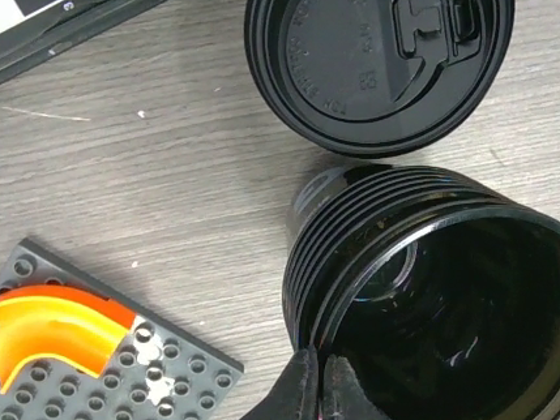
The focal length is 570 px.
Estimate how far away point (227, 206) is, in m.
0.278
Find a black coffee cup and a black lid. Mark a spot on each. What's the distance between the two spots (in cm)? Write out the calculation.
Black coffee cup: pixel (444, 285), depth ≈ 21.1 cm
Black lid: pixel (375, 50), depth ≈ 20.2 cm
Gap across the image ≈ 8.8 cm
Depth gap = 21.1 - 20.2 = 0.9 cm
Total distance = √(gap across the image² + depth gap²) = √(8.8² + 0.9²) = 8.8 cm
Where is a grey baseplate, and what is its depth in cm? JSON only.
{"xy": [68, 414], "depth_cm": 30.0}
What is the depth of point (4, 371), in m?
0.269
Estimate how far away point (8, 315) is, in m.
0.257
